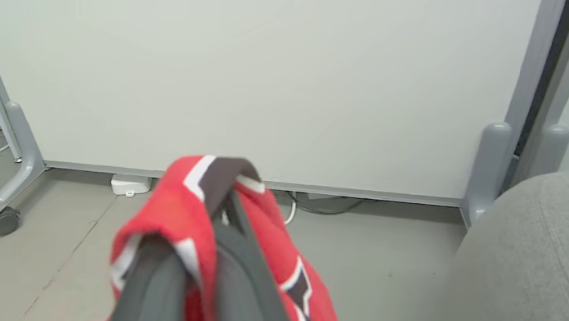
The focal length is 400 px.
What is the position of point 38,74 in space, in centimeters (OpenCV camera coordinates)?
(-51.1, -17.9, 75.0)

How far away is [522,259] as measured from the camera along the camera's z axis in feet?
1.232

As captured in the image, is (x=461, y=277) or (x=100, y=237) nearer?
(x=461, y=277)

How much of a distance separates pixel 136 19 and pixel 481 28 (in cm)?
53.2

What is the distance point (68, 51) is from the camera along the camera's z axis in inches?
28.00

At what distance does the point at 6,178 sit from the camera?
3.147ft

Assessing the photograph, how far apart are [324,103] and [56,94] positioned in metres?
0.550

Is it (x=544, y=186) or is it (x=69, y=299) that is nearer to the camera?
(x=544, y=186)

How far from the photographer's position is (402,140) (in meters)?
0.737

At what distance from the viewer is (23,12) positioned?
26.47 inches

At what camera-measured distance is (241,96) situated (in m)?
0.723

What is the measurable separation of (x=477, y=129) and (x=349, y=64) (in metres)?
0.232

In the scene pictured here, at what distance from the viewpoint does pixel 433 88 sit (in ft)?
2.207

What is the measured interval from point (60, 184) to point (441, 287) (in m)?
0.861

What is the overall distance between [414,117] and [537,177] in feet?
0.896

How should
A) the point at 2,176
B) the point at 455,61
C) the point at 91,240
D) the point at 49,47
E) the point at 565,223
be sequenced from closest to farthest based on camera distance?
1. the point at 565,223
2. the point at 455,61
3. the point at 49,47
4. the point at 91,240
5. the point at 2,176

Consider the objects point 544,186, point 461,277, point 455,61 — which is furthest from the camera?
point 455,61

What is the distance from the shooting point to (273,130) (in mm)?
756

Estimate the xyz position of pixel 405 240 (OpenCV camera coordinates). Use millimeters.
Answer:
(224, 151, 816)

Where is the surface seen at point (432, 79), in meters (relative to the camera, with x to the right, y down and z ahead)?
(0.222, -0.124, 0.666)

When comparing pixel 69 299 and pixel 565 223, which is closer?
pixel 565 223

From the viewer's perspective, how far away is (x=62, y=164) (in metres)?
0.891

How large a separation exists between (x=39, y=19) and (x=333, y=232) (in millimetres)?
704
